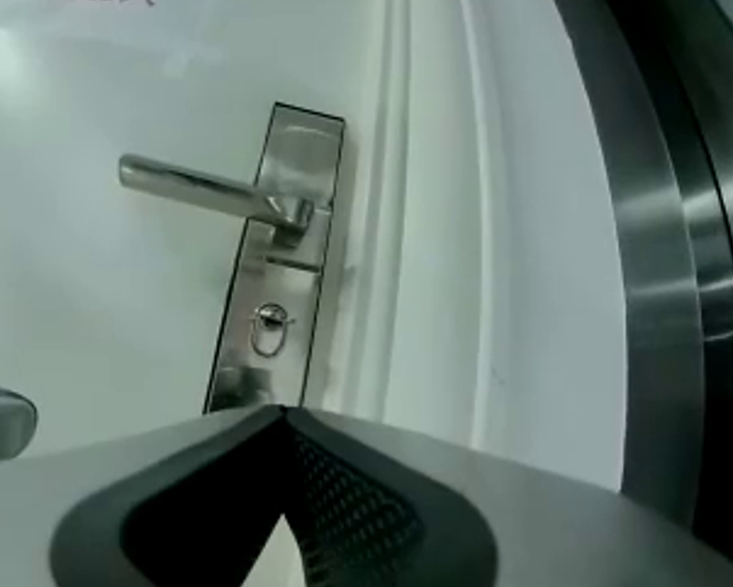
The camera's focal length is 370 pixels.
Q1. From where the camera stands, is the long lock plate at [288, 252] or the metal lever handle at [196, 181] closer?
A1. The metal lever handle is closest.

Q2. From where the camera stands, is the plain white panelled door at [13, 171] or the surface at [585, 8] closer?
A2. The plain white panelled door at [13, 171] is closest.

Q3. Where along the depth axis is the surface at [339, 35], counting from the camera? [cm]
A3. About 33.7 cm from the camera.

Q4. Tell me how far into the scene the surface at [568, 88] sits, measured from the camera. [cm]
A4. It's about 39.8 cm away.

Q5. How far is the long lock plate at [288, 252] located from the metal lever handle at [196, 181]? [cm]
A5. Close to 8.9 cm.

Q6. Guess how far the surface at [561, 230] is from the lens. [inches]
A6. 13.1 in, roughly.

